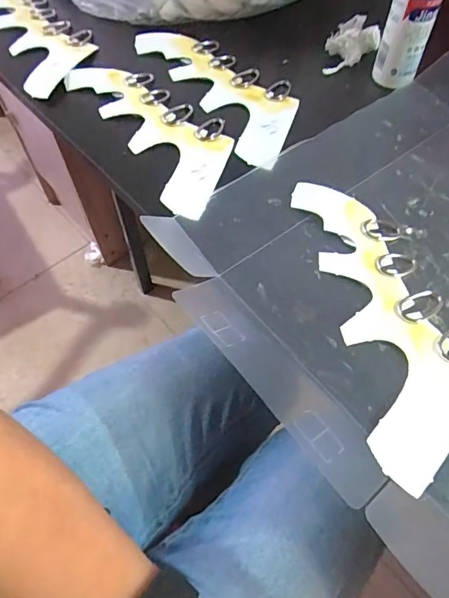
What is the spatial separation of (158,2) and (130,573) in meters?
0.499

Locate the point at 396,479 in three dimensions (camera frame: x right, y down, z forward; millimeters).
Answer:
(92, 96, 244)

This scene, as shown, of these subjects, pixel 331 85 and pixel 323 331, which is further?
pixel 331 85

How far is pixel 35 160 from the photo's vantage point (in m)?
1.200

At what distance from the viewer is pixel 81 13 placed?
20.01 inches

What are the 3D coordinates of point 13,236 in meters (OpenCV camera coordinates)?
(-0.613, -0.183, 1.329)

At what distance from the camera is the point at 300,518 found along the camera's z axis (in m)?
0.367

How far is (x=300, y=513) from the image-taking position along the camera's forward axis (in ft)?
1.211

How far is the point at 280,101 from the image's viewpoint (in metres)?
0.421

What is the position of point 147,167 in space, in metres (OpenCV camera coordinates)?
(-0.068, -0.115, 0.401)

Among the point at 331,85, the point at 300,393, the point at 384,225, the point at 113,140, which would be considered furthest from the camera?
the point at 331,85

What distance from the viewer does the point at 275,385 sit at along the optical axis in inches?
10.67

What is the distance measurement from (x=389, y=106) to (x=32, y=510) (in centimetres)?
40.8

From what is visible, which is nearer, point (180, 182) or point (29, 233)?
point (180, 182)

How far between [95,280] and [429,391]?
41.41 inches

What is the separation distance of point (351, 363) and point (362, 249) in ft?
0.293

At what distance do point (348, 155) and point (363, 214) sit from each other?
6.4cm

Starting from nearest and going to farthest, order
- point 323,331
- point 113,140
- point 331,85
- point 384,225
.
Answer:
point 323,331 → point 384,225 → point 113,140 → point 331,85

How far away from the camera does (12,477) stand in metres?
0.221

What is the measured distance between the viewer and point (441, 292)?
0.312 metres

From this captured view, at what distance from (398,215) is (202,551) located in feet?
1.007

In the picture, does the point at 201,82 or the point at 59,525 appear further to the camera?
the point at 201,82

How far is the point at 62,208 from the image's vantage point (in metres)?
1.354
